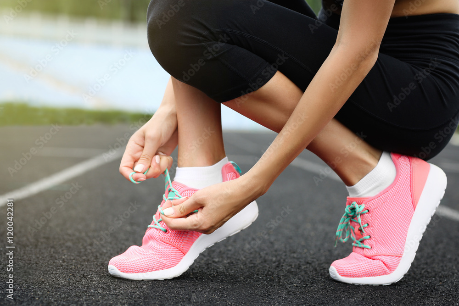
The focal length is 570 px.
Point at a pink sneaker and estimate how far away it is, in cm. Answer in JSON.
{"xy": [174, 242], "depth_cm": 87.3}
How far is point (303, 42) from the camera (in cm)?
84.6
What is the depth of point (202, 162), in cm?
91.1
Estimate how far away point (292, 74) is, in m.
0.852
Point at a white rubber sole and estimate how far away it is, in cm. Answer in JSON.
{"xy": [198, 246], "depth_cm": 88.9}
